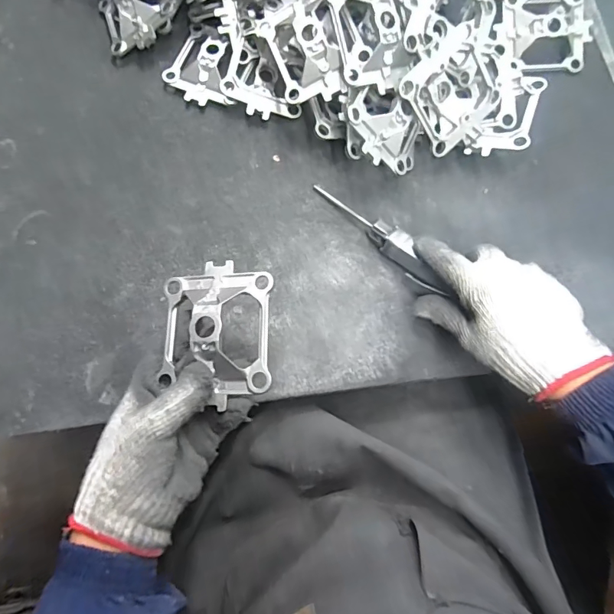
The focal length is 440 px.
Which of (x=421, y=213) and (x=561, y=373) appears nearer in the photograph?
(x=561, y=373)

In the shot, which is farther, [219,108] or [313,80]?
[219,108]

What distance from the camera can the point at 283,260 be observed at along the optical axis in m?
0.47

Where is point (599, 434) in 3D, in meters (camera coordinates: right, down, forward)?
(0.208, 0.089, 0.330)

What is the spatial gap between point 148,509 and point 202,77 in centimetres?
45.3

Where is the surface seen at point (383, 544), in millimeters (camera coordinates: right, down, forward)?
(62, 193, 380)

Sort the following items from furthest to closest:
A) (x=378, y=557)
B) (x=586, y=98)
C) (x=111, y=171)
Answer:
(x=586, y=98)
(x=111, y=171)
(x=378, y=557)

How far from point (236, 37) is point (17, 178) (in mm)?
303

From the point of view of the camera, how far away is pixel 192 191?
0.48 meters

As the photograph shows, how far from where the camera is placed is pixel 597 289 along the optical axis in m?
0.48

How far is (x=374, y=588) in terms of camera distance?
34.3 cm

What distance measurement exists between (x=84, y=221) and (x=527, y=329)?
1.476 feet

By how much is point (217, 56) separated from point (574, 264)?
469mm

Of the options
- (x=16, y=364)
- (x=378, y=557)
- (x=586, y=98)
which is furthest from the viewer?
(x=586, y=98)

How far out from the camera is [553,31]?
503mm

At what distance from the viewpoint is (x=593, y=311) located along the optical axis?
1.580 ft

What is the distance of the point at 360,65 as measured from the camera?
16.69 inches

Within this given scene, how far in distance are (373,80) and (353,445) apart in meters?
0.37

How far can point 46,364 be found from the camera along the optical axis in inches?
16.94

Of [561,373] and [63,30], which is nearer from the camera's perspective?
[561,373]

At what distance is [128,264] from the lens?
46.2 centimetres

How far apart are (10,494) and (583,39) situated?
1432 mm

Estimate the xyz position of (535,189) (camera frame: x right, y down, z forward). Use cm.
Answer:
(26.0, -13.6, 50.2)
